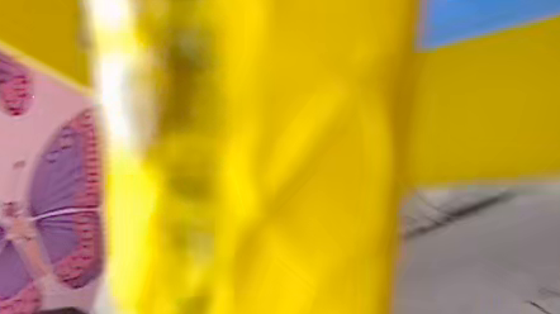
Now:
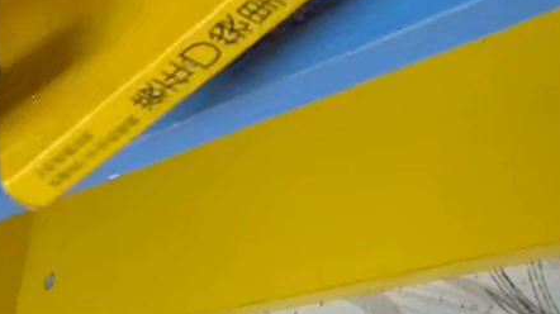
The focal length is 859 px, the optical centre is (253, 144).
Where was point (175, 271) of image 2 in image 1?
[487, 134]
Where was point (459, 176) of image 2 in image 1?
out of view
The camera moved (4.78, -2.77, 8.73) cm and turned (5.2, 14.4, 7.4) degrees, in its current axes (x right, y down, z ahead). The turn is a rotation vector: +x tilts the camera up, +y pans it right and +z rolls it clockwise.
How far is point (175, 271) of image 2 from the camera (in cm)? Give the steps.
Same point in image 1: (487, 134)
Lens distortion: small, but non-square pixels can throw off triangulation
Depth by eye: about 42.5 cm
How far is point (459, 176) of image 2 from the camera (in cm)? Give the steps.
Same point in image 1: out of view, so can't triangulate
Depth by eye: about 32.7 cm
